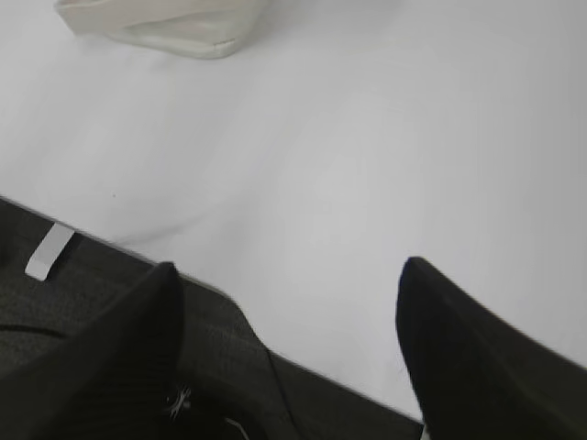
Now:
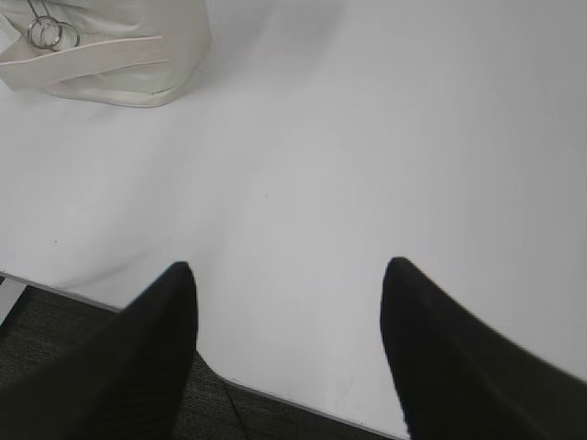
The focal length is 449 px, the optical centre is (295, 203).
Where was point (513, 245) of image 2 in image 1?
out of view
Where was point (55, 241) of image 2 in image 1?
[112, 195]
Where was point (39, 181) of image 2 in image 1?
[98, 130]
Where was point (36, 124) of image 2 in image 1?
[96, 70]
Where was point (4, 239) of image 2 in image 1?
[63, 188]
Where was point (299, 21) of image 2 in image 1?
out of view
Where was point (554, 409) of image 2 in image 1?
on the gripper
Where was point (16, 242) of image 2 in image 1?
[74, 192]
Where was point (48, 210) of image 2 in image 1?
[106, 162]
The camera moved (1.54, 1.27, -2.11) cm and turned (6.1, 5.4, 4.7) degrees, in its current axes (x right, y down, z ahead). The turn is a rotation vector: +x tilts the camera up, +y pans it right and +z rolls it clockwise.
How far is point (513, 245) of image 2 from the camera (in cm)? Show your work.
Match in image 1: out of view, so can't triangulate
Depth ≈ 33.7 cm
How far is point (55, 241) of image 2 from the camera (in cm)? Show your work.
Match in image 1: (112, 195)
Lens distortion: small
Corrected for the turn = (112, 195) rotated by (-6.1, -5.4, -4.7) degrees = (61, 261)
Parallax in y = 261 − 241 = 20 px
Pixels from centre = 261 − 203 = 58 px
Depth = (focal length × move down − pixels from centre × move ahead) / parallax = (449 × 1.27 − 58 × (-2.11)) / 20 = (570.23 − (-122.38)) / 20 = 692.61 / 20 = 34.6 cm
